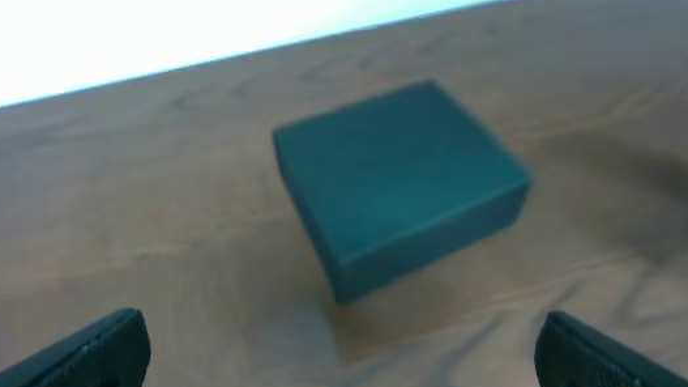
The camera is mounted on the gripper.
Could you estimate how much farther pixel (598, 224) is from the camera than pixel (265, 374)?
Answer:
9.0cm
distance from pixel (222, 254) to pixel (265, 374)?
Answer:
13.7cm
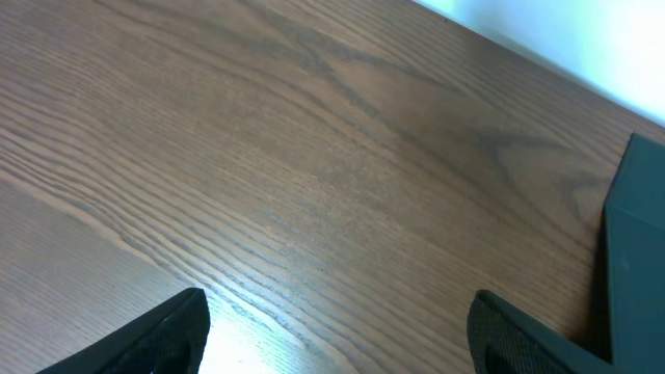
distance from pixel (54, 236) to pixel (288, 203)?
Answer:
22.8cm
